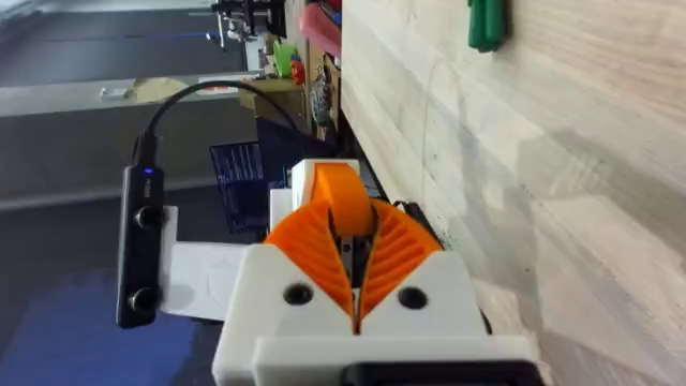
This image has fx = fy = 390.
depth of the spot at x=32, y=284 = 235cm
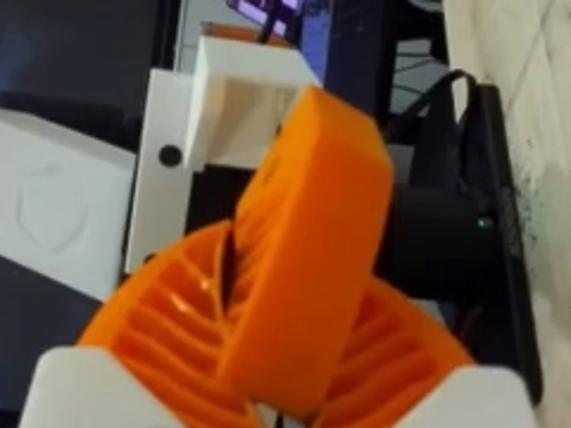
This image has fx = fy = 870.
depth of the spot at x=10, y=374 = 217cm
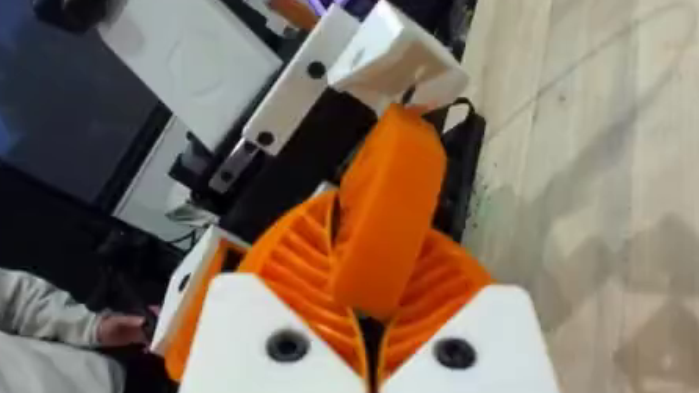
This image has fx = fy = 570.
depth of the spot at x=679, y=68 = 33cm
